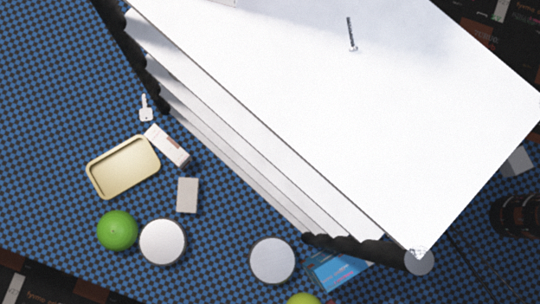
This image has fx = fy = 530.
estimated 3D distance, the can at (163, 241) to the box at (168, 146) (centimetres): 16.4
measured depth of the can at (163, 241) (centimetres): 90.1
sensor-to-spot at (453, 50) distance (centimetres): 41.9
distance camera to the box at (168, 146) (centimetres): 89.0
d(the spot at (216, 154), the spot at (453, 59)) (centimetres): 58.9
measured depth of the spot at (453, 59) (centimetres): 41.8
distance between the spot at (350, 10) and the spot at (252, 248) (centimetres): 57.6
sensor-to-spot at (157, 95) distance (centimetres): 82.0
